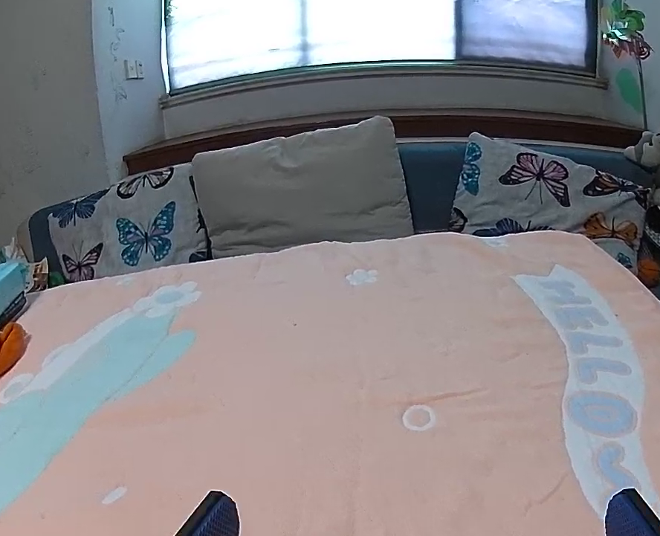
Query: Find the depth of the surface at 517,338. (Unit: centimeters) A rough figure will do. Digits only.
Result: 40
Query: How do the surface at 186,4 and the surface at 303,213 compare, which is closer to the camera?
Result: surface at 303,213
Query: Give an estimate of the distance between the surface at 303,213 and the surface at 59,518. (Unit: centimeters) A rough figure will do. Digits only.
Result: 106
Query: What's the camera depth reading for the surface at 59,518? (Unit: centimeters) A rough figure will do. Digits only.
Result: 26
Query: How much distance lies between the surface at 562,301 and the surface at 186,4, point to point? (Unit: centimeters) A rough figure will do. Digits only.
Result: 222
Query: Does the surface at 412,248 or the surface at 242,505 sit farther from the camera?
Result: surface at 412,248
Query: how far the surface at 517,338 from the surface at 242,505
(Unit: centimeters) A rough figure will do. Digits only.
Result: 29
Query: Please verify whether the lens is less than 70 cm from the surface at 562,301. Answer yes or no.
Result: yes
